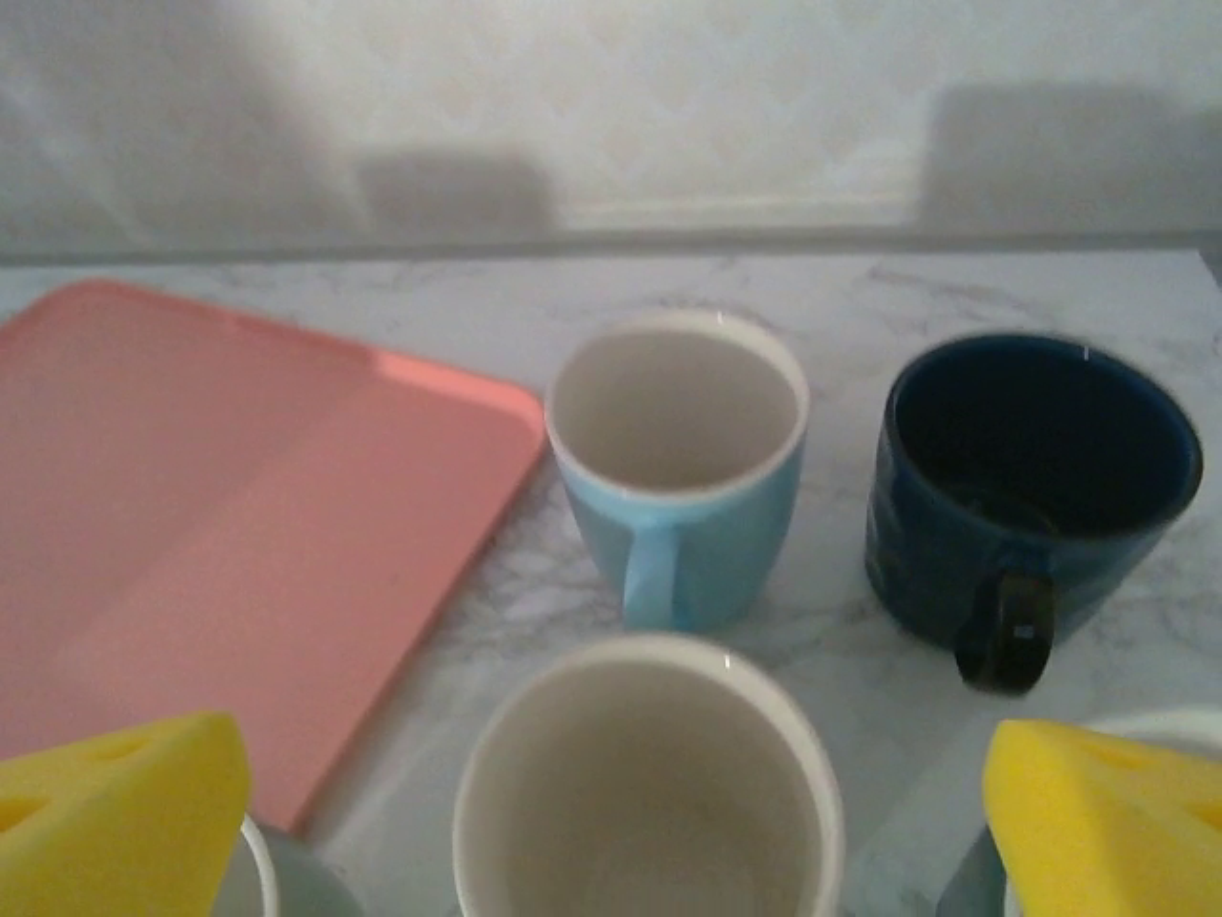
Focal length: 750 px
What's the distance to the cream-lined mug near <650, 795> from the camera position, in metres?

0.232 m

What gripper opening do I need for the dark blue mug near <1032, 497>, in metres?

0.089 m

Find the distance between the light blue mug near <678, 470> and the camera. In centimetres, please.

28.6 cm

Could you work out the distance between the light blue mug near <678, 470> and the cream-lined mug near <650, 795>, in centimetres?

11.4 cm

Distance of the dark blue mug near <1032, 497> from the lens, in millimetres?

297 mm

